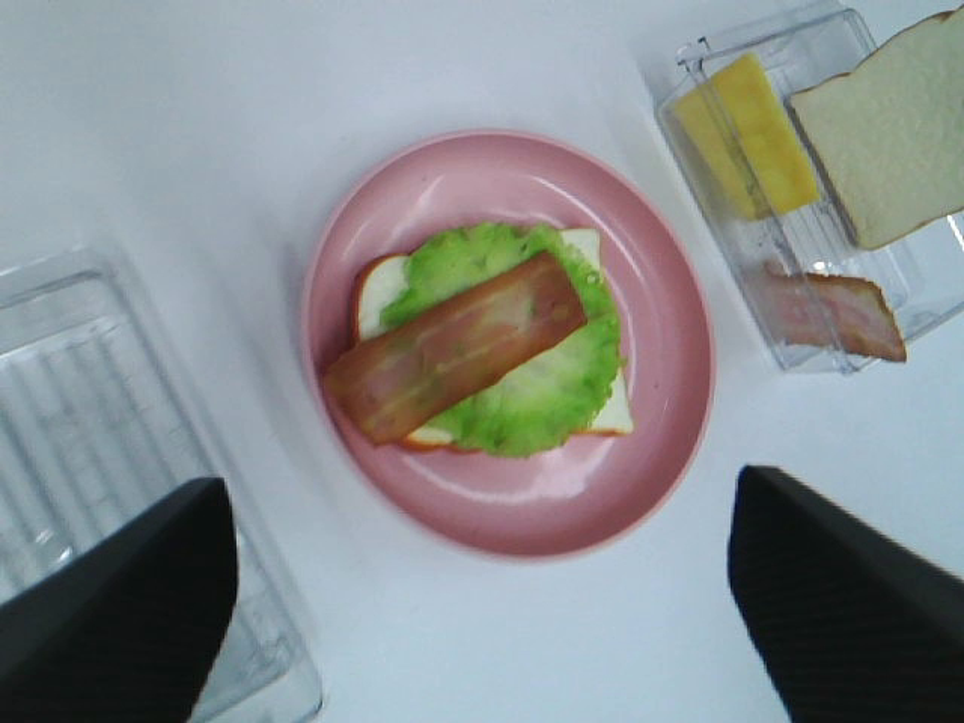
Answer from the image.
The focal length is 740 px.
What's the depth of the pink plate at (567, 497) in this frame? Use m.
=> Somewhere near 0.367 meters.
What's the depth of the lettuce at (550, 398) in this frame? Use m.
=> Somewhere near 0.351 meters.
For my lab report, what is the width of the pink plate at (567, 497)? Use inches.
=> It measures about 7.7 inches.
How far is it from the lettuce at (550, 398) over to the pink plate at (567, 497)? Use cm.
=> Approximately 5.4 centimeters.
